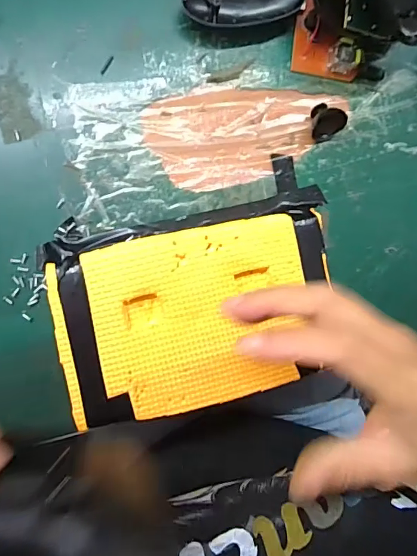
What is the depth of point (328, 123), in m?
0.305
